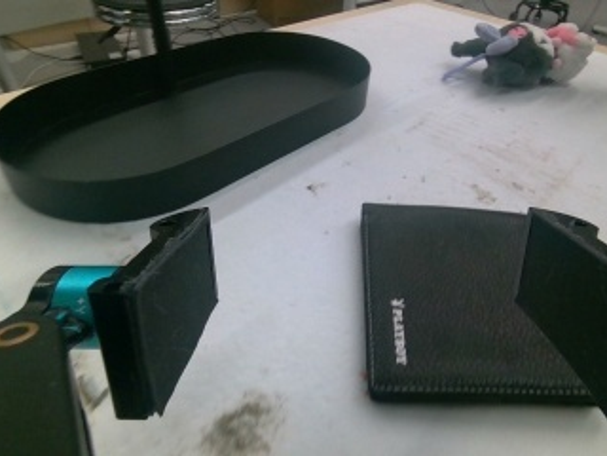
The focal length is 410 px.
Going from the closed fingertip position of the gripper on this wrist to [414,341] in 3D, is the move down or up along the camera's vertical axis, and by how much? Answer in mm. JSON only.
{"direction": "down", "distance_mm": 41}

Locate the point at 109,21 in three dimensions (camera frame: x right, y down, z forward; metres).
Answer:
(-0.481, -0.511, 1.049)

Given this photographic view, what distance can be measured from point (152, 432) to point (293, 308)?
78mm

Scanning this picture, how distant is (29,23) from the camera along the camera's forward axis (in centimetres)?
172.5

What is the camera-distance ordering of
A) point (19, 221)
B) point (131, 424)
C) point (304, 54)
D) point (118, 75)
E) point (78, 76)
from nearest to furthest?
point (131, 424) < point (19, 221) < point (78, 76) < point (118, 75) < point (304, 54)

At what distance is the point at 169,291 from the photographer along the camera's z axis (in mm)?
81

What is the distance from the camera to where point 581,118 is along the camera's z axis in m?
0.373

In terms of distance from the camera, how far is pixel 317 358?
0.601 ft

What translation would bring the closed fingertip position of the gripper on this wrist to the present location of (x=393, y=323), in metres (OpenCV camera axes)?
(0.023, 0.035, 0.069)

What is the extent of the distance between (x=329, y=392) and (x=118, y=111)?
28.6 cm

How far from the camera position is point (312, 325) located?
19.6 centimetres

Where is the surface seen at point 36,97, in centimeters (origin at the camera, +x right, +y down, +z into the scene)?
(-18.7, -9.1, 30.0)

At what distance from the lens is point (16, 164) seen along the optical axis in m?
0.282

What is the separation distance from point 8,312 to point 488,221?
25.1 centimetres

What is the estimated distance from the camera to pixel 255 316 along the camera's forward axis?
0.656ft

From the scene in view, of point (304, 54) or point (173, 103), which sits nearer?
point (173, 103)

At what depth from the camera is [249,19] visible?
2479mm

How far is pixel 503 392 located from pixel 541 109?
0.326 m

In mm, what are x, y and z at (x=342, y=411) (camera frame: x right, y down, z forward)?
(16, 74, 165)

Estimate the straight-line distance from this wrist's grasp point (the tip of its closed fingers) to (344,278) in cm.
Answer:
10.8

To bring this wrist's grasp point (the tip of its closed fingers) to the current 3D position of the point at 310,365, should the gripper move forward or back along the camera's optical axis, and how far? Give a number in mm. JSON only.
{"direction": "forward", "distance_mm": 67}

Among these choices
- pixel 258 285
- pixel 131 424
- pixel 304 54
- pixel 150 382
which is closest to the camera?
pixel 150 382

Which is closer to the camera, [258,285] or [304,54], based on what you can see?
[258,285]

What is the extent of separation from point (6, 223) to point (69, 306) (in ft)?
0.687

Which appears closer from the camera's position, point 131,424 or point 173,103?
point 131,424

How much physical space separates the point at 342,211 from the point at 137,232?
0.122m

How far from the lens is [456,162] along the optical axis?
307mm
